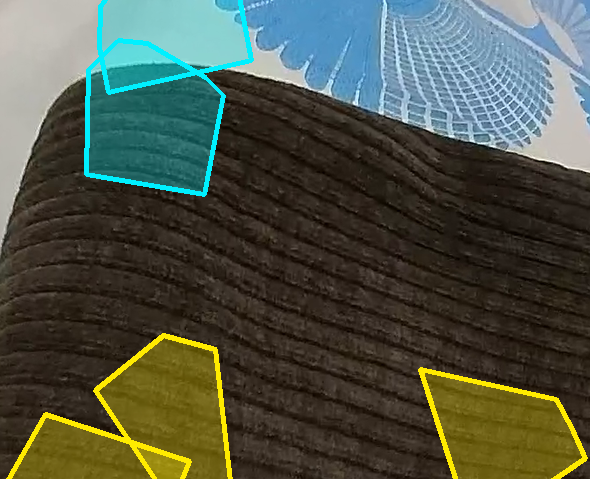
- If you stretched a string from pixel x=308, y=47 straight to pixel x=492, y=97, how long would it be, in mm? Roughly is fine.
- 125 millimetres
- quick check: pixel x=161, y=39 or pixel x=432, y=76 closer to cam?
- Pixel x=161, y=39
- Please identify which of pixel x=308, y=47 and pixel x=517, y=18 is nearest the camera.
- Pixel x=308, y=47
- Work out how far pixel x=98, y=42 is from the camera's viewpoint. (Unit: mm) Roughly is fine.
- 253 millimetres
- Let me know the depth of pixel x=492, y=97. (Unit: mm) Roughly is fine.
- 373 millimetres
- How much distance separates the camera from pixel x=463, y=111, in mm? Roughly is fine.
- 350 millimetres
